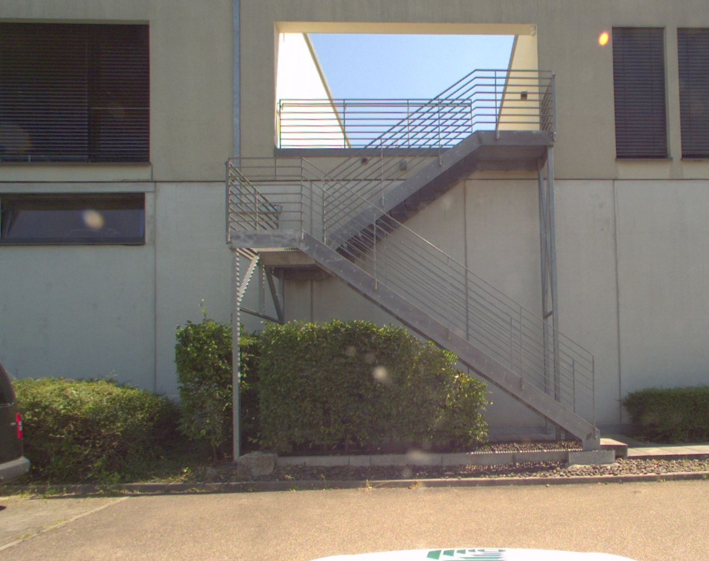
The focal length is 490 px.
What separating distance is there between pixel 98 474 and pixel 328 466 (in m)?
2.90

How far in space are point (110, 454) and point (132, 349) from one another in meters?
2.98

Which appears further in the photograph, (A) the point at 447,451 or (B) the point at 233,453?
(B) the point at 233,453

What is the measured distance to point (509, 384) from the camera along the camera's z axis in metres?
6.47

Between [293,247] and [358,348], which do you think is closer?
[358,348]

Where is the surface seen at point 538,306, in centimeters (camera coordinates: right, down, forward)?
(347, 45, 875)

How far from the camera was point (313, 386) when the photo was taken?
695 centimetres

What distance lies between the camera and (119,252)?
33.8 feet

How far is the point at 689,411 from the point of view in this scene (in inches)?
270

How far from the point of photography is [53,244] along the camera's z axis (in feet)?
34.8

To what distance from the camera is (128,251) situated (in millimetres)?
10317

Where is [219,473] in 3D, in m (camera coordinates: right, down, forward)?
(-1.75, 2.54, 6.68)

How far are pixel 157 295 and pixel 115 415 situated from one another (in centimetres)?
315

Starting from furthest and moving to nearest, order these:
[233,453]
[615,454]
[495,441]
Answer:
[233,453]
[495,441]
[615,454]

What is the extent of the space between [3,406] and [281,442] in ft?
9.71

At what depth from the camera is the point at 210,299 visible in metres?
9.87

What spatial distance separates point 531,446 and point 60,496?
19.9ft

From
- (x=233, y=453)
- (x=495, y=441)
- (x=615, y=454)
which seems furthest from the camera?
(x=233, y=453)

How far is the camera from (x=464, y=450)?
646 centimetres

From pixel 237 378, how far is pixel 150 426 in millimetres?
1522

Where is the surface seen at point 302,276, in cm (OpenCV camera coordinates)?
(-87, -4, 960)

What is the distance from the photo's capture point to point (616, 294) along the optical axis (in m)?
8.55
